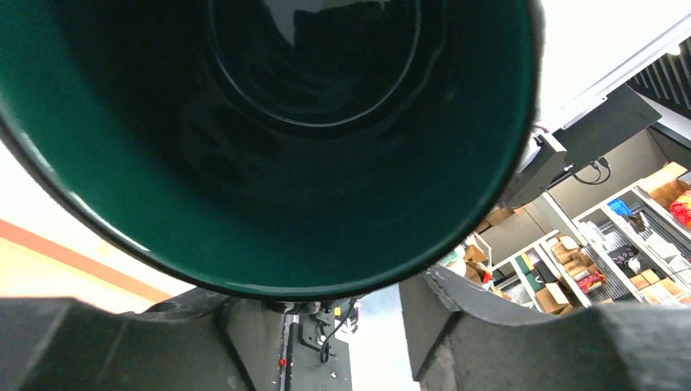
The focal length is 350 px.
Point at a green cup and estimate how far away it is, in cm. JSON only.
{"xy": [277, 140], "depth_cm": 12.1}
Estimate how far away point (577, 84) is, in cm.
73.8
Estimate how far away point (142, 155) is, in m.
0.085
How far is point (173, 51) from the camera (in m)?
0.099
